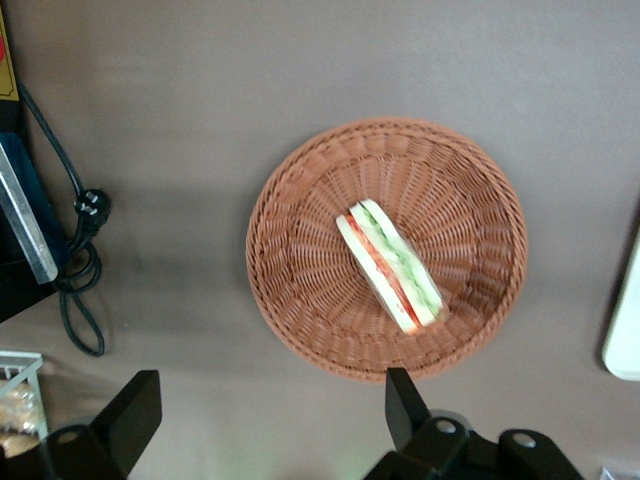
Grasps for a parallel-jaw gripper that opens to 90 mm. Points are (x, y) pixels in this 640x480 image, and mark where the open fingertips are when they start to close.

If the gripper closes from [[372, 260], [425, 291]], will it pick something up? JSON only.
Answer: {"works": false, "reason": "finger_hits_object"}

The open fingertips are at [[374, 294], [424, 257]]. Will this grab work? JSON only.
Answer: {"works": true}

